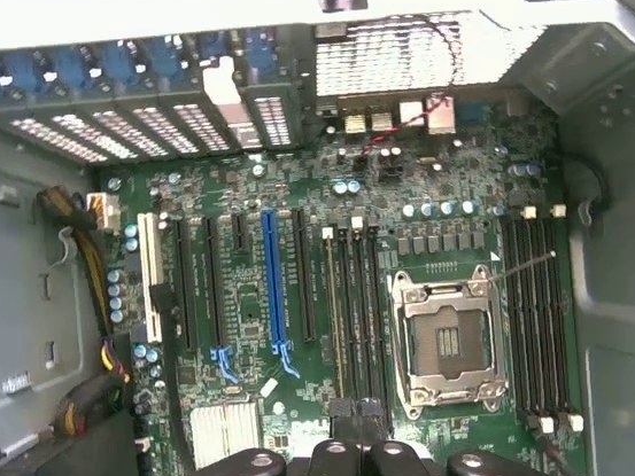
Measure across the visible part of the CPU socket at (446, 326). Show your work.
Physical span ≈ 8.3 cm
Opposite edges: (442, 282), (453, 403)
Span in pixels = √((453 − 442)² + (403 − 282)²) = 121 px
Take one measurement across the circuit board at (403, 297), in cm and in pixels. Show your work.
Physical span ≈ 31.3 cm
Opposite edges: (119, 326), (568, 281)
Span in pixels = √((568 − 119)² + (326 − 281)²) = 451 px
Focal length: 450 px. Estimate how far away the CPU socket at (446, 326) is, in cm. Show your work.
Distance = focal length × physical span ÷ span in pixels = 450 × 8.3 ÷ 121 = 30.9 cm
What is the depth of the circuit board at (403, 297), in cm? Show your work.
Distance = focal length × physical span ÷ span in pixels = 450 × 31.3 ÷ 451 = 31.2 cm
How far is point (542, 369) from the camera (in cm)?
31.2
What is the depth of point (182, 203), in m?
0.311
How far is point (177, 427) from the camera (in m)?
0.306
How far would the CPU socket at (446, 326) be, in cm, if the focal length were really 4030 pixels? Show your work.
Distance = focal length × physical span ÷ span in pixels = 4030 × 8.3 ÷ 121 = 276.4 cm
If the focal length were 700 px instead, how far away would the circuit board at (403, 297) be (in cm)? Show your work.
Distance = focal length × physical span ÷ span in pixels = 700 × 31.3 ÷ 451 = 48.6 cm
